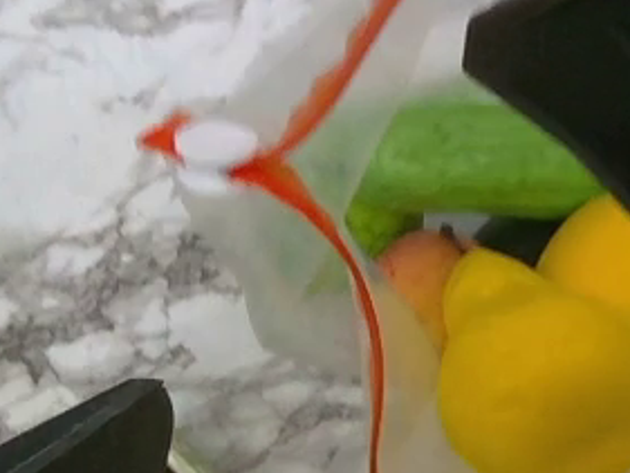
Input: Which one is closer to the lens, the surface at column 283, row 377 or the surface at column 115, row 460, in this image?
Output: The surface at column 115, row 460.
Input: Measure the surface at column 115, row 460 to the surface at column 505, row 70, straight line. [cm]
Output: About 9.0cm.
Input: dist the surface at column 227, row 288 to the surface at column 52, row 169, in cm?
Output: About 10.5cm.
